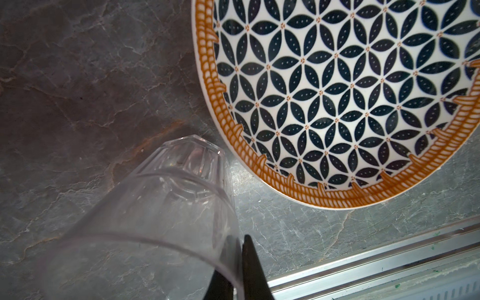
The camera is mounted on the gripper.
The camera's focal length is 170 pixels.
Left or right: which way must the jaws travel to line up with the black-and-white geometric plate near (337, 98)?
=> right
Give the vertical distance between the gripper's pointing direction and the black-and-white geometric plate near (337, 98) in the hand-mounted camera view. I need it in cm.
=> 6.1 up
What distance along the pointing axis separates the jaws from the black-and-white geometric plate near (337, 98)? I need it in cm. Digits only.
=> 7.4
